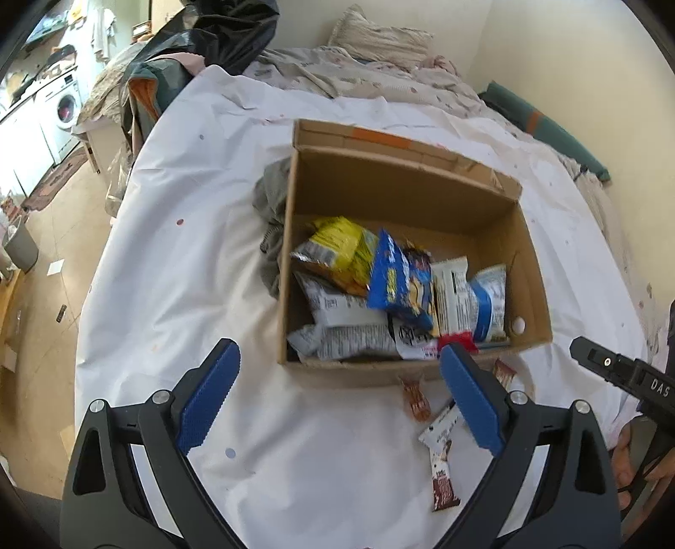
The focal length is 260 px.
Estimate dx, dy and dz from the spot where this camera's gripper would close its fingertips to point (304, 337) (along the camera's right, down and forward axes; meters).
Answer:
(-0.025, 0.013, 0.052)

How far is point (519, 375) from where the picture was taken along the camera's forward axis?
25.9 centimetres

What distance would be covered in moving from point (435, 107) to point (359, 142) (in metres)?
0.568

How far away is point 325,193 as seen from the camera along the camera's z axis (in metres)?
0.271

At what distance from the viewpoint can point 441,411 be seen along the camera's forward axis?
0.754ft

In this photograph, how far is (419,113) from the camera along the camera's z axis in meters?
0.691

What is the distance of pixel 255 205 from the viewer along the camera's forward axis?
337 mm

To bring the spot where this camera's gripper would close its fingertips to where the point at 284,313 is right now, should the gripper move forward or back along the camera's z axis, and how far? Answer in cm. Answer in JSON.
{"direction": "forward", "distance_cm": 3.3}

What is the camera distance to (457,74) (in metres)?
1.086

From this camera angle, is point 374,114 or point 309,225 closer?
point 309,225

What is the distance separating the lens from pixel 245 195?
1.139ft

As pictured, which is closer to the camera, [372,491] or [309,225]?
[372,491]

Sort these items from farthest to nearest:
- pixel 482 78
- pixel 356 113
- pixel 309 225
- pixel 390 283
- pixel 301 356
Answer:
1. pixel 482 78
2. pixel 356 113
3. pixel 309 225
4. pixel 390 283
5. pixel 301 356

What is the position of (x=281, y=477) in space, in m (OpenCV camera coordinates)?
(-0.051, 0.181, 0.171)

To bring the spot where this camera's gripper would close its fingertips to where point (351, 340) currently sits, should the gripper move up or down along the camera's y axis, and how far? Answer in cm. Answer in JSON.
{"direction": "down", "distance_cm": 2.5}

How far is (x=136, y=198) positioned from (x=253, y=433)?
0.318 meters

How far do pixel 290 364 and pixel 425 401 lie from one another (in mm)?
159

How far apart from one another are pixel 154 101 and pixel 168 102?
0.030 meters

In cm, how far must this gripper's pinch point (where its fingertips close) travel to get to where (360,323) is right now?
9.0

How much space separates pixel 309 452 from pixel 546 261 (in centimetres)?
49.0

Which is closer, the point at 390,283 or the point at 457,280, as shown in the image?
the point at 390,283

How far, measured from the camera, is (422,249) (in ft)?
1.019

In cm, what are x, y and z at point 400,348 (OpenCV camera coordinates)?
(5.8, 7.4, 23.5)

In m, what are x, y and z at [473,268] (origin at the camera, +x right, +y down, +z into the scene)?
(0.192, -0.004, 0.335)

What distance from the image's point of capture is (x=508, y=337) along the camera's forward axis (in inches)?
10.79

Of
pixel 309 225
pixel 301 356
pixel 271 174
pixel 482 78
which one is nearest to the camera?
pixel 301 356

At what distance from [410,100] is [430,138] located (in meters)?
0.250
